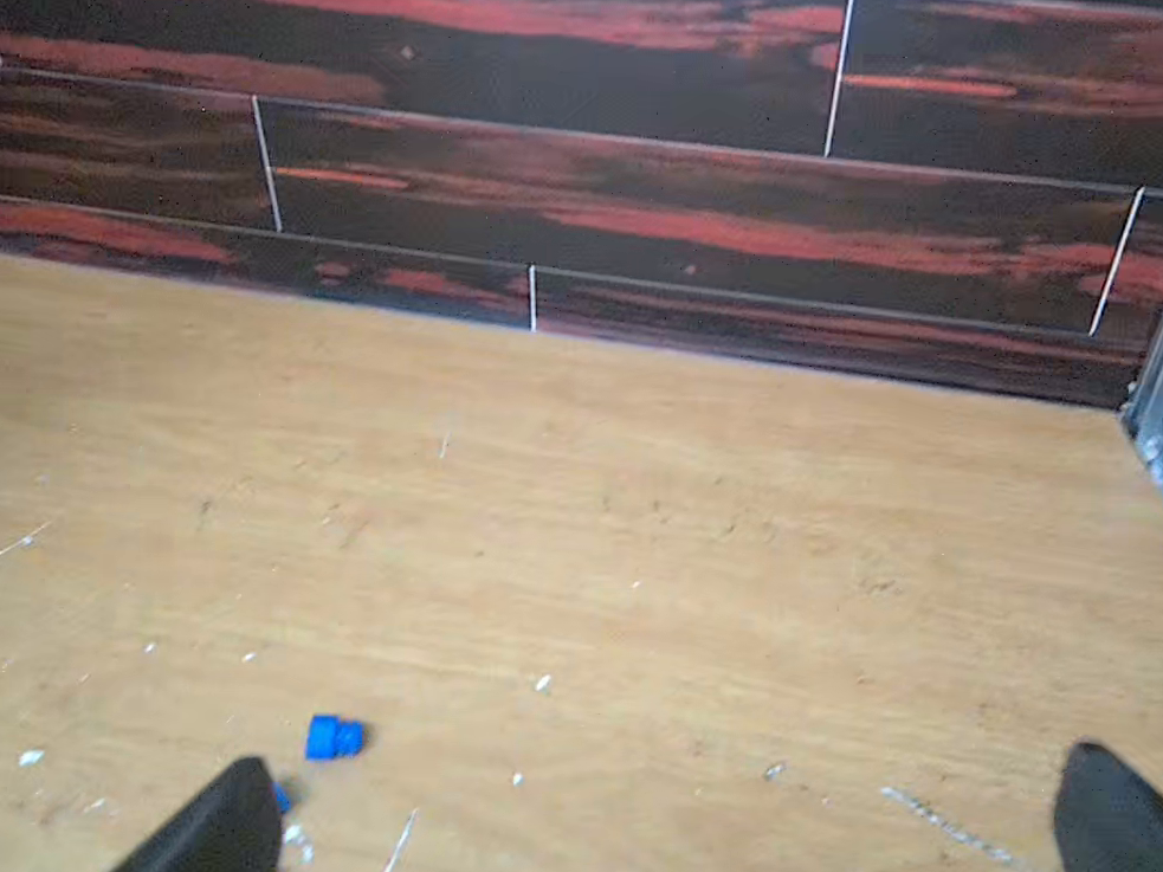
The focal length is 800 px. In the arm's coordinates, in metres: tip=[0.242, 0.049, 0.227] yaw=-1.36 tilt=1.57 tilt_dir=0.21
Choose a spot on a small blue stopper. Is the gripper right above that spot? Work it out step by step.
Small blue stopper: at (333, 738)
Where the gripper would land: below the image
Error right in the image ≈ -0.119 m
Error up in the image ≈ 0.161 m
Image right, in the arm's axes = (cos(yaw), sin(yaw)) = (cos(-1.36), sin(-1.36)) = (0.209, -0.978)
Image up, in the arm's axes = (-sin(yaw), cos(yaw)) = (0.978, 0.209)
Move = error right * image right + error up * image up = -0.119 * (0.209, -0.978) + 0.161 * (0.978, 0.209) = (0.133, 0.150) m
Goal = tip + move = (0.242, 0.049) + (0.133, 0.150) = (0.375, 0.199) m
Distance to move = sqrt(0.133^2 + 0.150^2) = 0.200 m
Lined up (within 0.02 m)? 0.200 >= 0.02, so no
